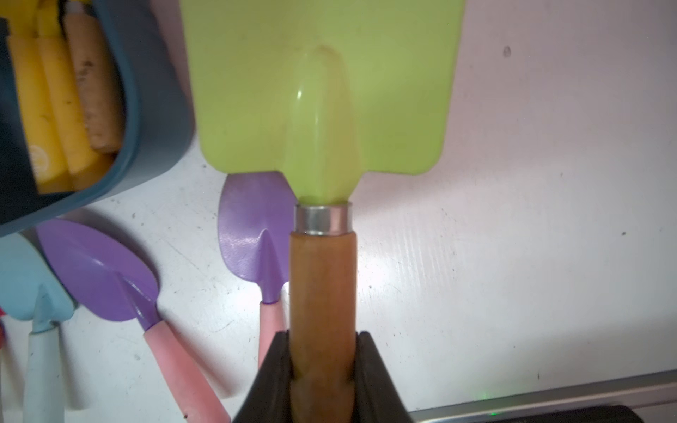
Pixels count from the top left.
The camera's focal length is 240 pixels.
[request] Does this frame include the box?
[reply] yes
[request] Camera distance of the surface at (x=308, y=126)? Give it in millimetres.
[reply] 73
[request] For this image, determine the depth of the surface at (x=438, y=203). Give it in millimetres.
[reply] 180
